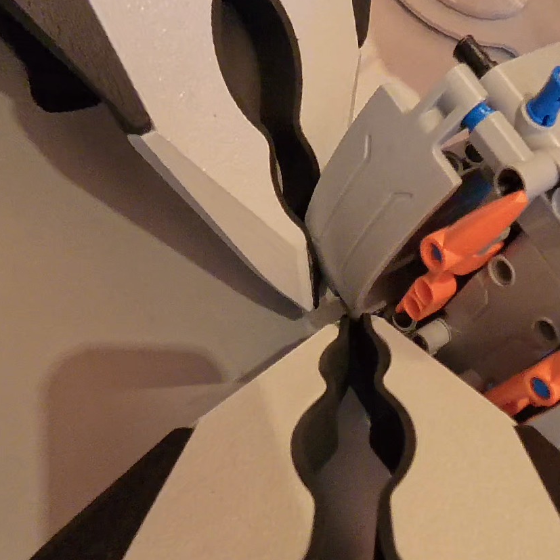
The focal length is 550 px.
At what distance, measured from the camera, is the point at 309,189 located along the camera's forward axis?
0.146 metres

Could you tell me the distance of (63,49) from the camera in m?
0.111

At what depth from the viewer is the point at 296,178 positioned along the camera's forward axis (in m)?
0.149

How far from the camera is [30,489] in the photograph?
14.5 centimetres

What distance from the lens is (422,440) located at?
86 millimetres
